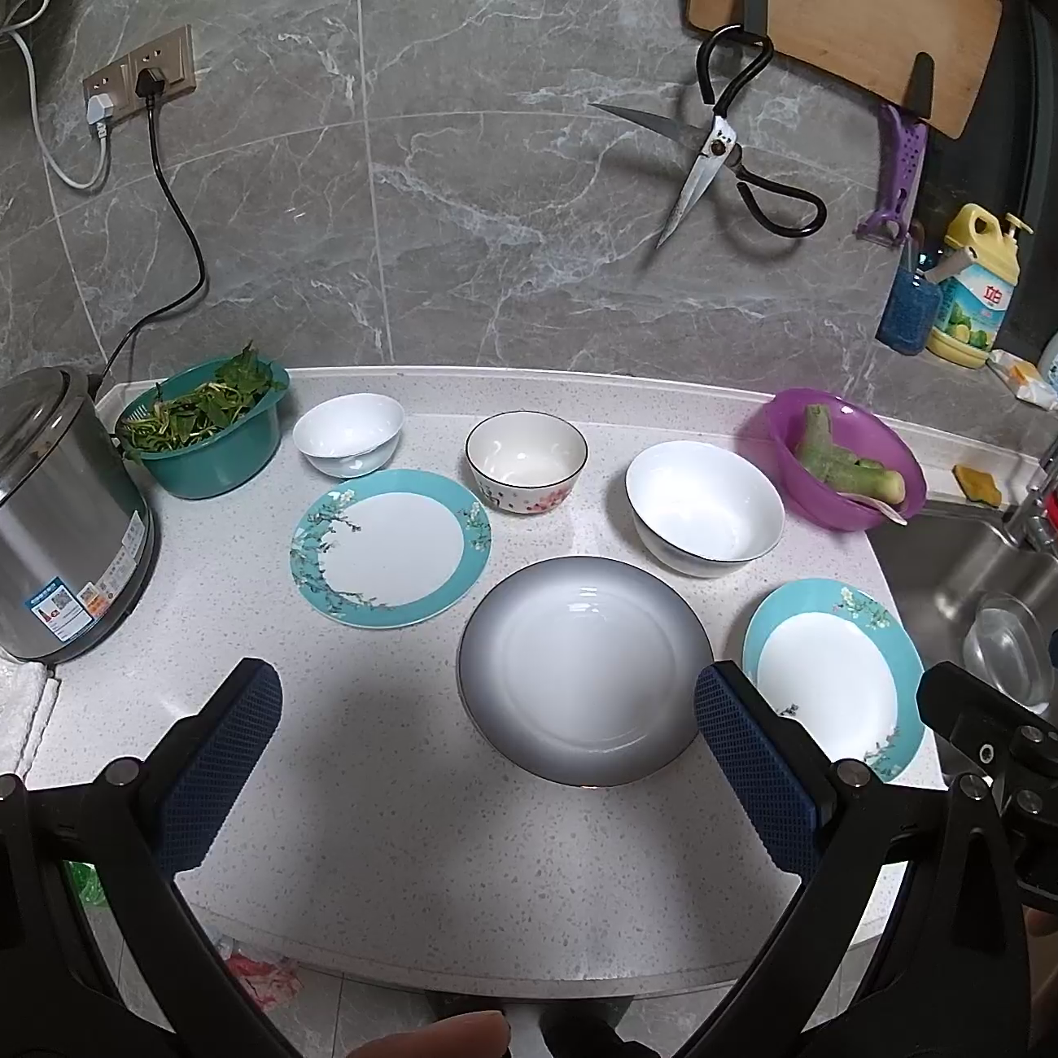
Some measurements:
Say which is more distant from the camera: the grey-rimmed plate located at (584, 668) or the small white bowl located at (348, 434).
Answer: small white bowl
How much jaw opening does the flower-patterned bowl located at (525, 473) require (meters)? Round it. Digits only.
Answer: 0.11
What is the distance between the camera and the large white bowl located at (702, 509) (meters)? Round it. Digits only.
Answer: 0.47
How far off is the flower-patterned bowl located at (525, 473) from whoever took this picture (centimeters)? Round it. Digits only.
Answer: 49
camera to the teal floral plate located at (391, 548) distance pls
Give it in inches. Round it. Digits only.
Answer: 17
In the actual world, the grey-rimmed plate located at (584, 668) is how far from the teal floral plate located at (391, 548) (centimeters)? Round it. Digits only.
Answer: 20
